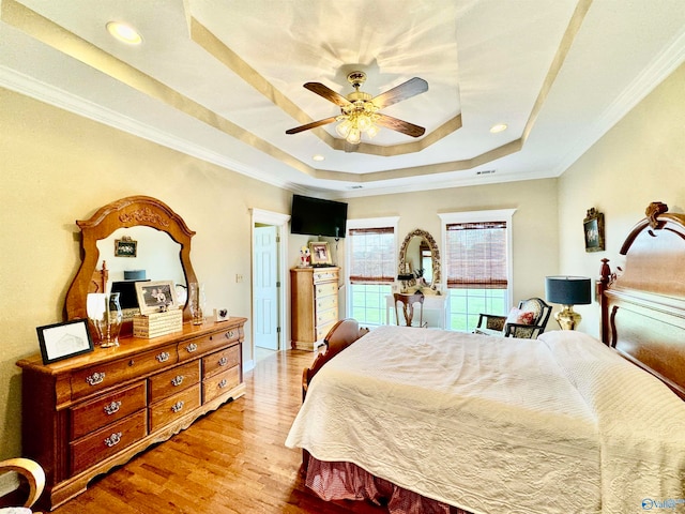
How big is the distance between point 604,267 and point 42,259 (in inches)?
173

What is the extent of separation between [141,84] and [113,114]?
1.75 feet

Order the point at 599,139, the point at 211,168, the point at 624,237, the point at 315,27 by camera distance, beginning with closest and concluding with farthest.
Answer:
the point at 315,27 < the point at 624,237 < the point at 599,139 < the point at 211,168

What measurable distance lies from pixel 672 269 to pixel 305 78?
2.69 metres

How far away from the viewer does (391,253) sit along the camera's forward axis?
207 inches

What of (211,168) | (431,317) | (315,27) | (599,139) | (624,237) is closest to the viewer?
(315,27)

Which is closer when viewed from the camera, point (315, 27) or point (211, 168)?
point (315, 27)

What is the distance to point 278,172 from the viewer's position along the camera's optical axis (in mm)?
4113

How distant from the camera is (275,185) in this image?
4531 millimetres

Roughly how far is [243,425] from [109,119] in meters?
2.88

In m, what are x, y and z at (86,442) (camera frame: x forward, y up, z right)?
(1.92, -1.22, -1.68)

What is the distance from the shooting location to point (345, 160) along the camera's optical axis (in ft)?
13.0

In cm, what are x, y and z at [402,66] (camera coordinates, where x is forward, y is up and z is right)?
(222, 143, 46)

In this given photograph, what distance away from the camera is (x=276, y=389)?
11.2 feet

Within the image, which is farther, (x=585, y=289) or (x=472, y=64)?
(x=585, y=289)

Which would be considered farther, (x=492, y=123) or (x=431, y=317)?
(x=431, y=317)

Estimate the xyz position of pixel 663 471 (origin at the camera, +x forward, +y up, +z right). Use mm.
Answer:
(1214, -887, 1325)

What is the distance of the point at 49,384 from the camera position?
1.79 metres

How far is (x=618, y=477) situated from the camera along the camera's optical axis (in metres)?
1.26

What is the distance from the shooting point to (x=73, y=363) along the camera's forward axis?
6.12ft

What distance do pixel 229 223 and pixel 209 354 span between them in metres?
1.64

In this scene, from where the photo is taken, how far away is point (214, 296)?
350 centimetres

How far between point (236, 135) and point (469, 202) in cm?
355
